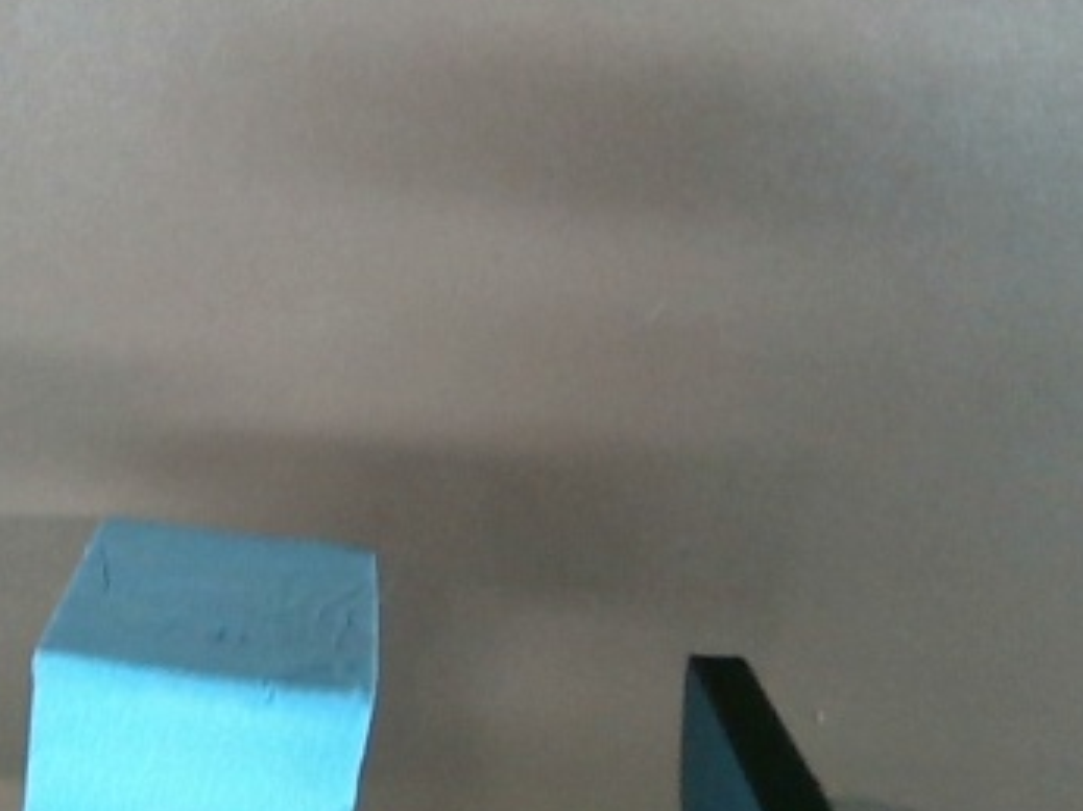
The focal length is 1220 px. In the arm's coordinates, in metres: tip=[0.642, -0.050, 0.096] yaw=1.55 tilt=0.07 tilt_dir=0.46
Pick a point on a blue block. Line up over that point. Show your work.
Blue block: pixel (201, 662)
Spot straight below the gripper: (341, 492)
Gap right in the picture: about -0.024 m
Gap up in the picture: about -0.010 m
Picture right, in the arm's axes = (cos(yaw), sin(yaw)) = (cos(1.55), sin(1.55)) = (0.021, 1.000)
Picture up, in the arm's axes = (-sin(yaw), cos(yaw)) = (-1.000, 0.021)
Move = gap right * picture right + gap up * picture up = -0.024 * (0.021, 1.000) + (-0.010) * (-1.000, 0.021) = (0.009, -0.024) m
New position = tip + move = (0.642, -0.050) + (0.009, -0.024) = (0.651, -0.074) m
Distance to move = sqrt(0.009^2 + (-0.024)^2) = 0.026 m
Lined up already (within 0.02 m)? 0.026 >= 0.02, so no
